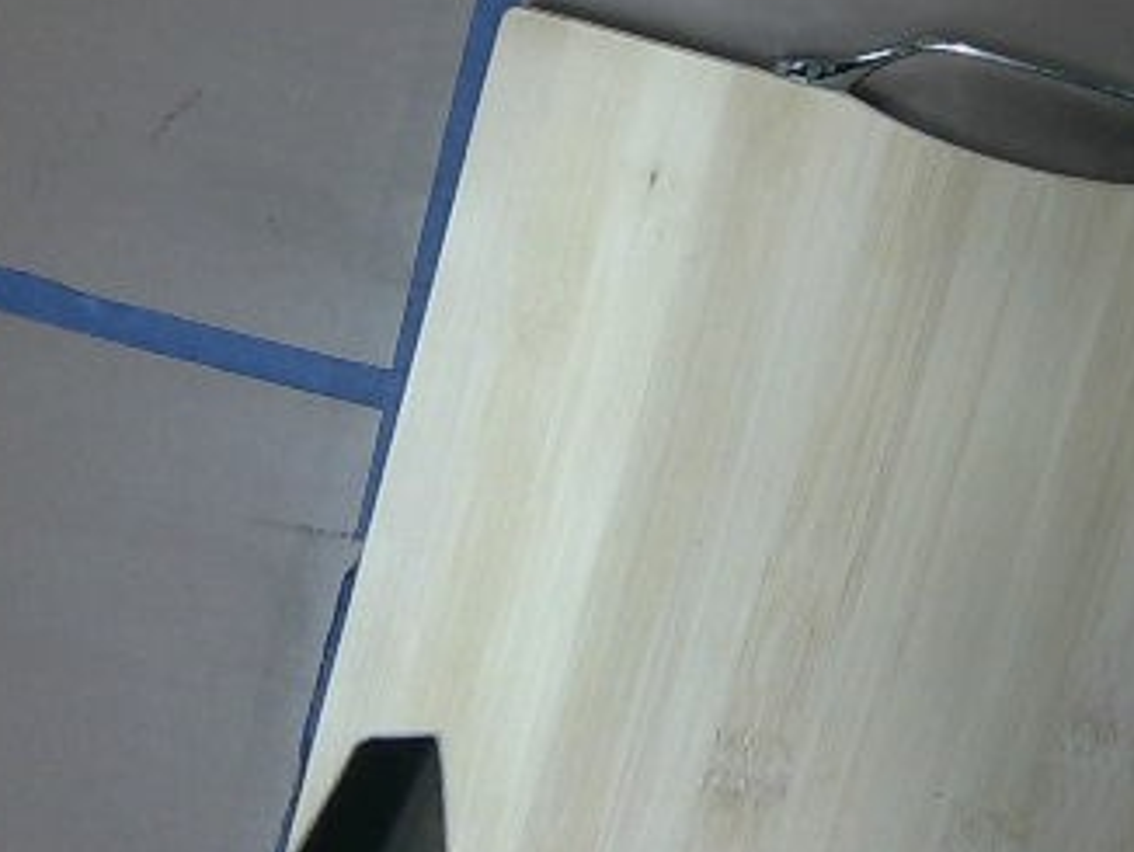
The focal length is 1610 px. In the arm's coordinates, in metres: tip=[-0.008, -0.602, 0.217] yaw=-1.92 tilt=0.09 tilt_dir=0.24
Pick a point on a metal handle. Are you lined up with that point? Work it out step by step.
Metal handle: pixel (812, 71)
Spot straight below the gripper: (902, 415)
Error right in the image ≈ -0.019 m
Error up in the image ≈ 0.079 m
Image right, in the arm's axes = (cos(yaw), sin(yaw)) = (cos(-1.92), sin(-1.92)) = (-0.342, -0.940)
Image up, in the arm's axes = (-sin(yaw), cos(yaw)) = (0.940, -0.342)
Move = error right * image right + error up * image up = -0.019 * (-0.342, -0.940) + 0.079 * (0.940, -0.342) = (0.081, -0.009) m
Goal = tip + move = (-0.008, -0.602) + (0.081, -0.009) = (0.073, -0.611) m
Distance to move = sqrt(0.081^2 + (-0.009)^2) = 0.081 m
Lined up (within 0.02 m)? 0.081 >= 0.02, so no
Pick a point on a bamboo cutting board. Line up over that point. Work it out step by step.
Bamboo cutting board: pixel (906, 561)
Spot straight below the gripper: (902, 415)
Error right in the image ≈ 0.000 m
Error up in the image ≈ -0.033 m
Image right, in the arm's axes = (cos(yaw), sin(yaw)) = (cos(-1.92), sin(-1.92)) = (-0.342, -0.940)
Image up, in the arm's axes = (-sin(yaw), cos(yaw)) = (0.940, -0.342)
Move = error right * image right + error up * image up = 0.000 * (-0.342, -0.940) + (-0.033) * (0.940, -0.342) = (-0.031, 0.011) m
Goal = tip + move = (-0.008, -0.602) + (-0.031, 0.011) = (-0.039, -0.591) m
Distance to move = sqrt((-0.031)^2 + 0.011^2) = 0.033 m
Already lined up (within 0.02 m)? 0.033 >= 0.02, so no
